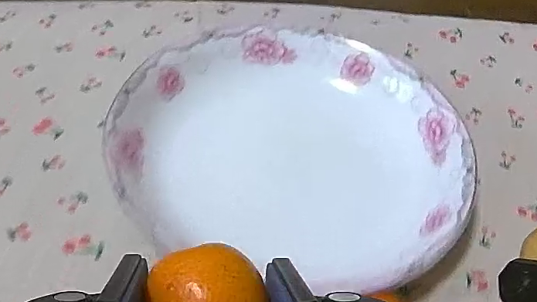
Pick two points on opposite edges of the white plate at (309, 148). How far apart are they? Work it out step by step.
Actual size ≈ 18.2 cm
Edges: (111, 109), (471, 202)
Size in the image = sqrt((471 - 111)^2 + (202 - 109)^2) = 372 px
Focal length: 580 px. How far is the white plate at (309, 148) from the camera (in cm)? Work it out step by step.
Depth = focal length * actual size / size in the image = 580 * 18.2 / 372 = 28.4 cm
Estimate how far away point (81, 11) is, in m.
0.41
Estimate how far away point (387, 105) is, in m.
0.32
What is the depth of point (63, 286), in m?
0.25
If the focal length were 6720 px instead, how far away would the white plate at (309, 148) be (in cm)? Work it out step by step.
Depth = focal length * actual size / size in the image = 6720 * 18.2 / 372 = 328.8 cm
